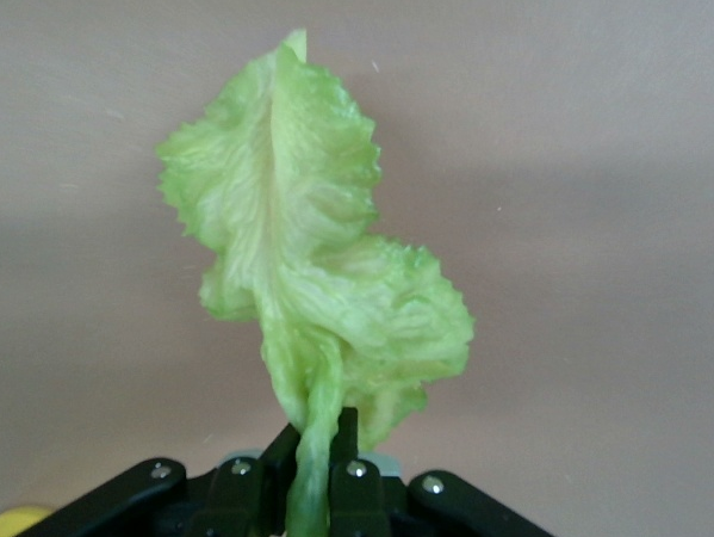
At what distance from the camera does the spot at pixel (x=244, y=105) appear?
Approx. 13.4 cm
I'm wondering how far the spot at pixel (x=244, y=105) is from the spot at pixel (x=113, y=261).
Approx. 12.2 cm
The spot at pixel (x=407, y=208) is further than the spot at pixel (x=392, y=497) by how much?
Approx. 9.8 cm
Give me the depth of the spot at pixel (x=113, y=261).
Approx. 21.4 cm
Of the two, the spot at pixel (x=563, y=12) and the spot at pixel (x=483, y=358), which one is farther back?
The spot at pixel (x=483, y=358)
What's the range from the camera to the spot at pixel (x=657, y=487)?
Approx. 25.8 cm
